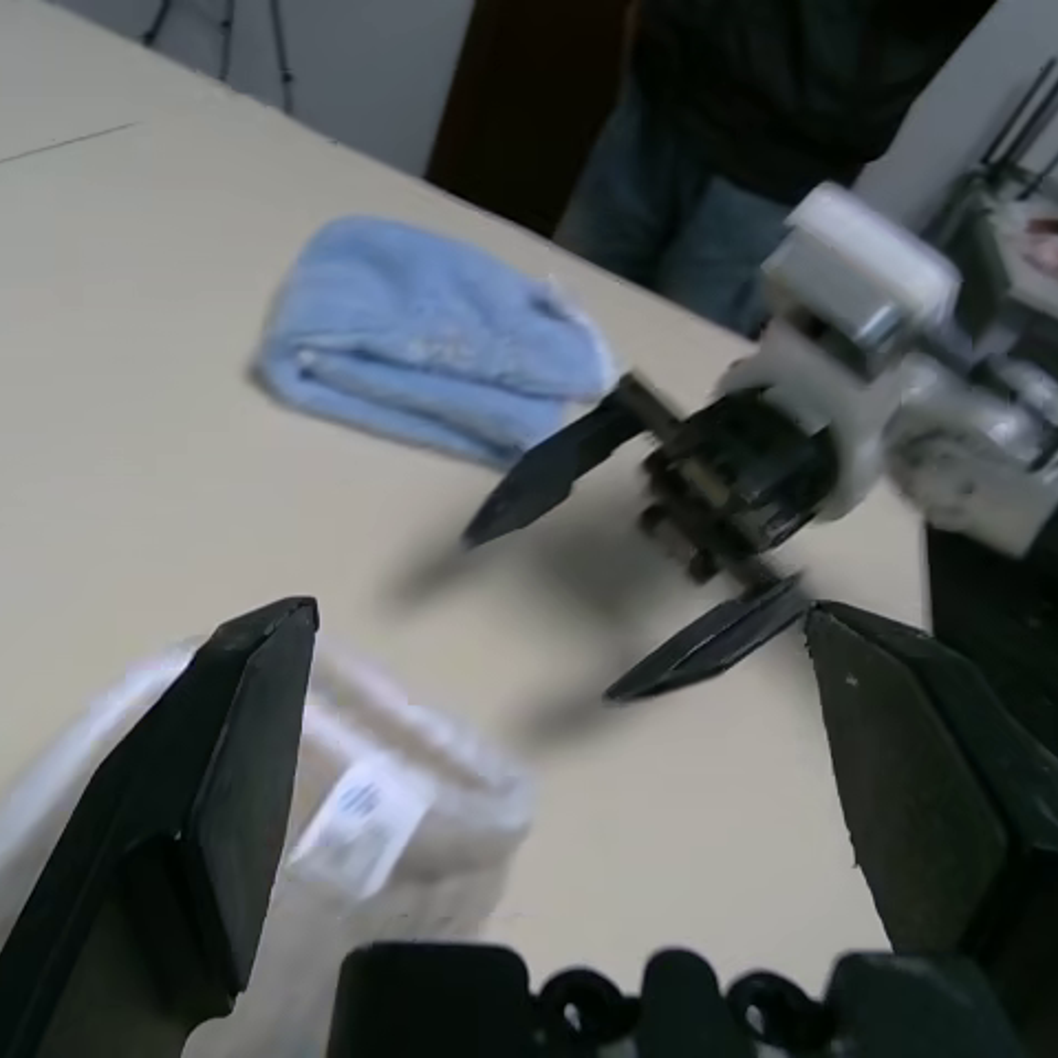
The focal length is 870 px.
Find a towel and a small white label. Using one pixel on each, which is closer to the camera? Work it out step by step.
Towel: pixel (406, 336), depth ≈ 42.5 cm
Small white label: pixel (353, 843), depth ≈ 23.5 cm
Depths: 23.5 < 42.5
Closer to the camera: small white label
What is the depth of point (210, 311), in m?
0.46
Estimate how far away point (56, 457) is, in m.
0.35
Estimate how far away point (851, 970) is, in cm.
6.2
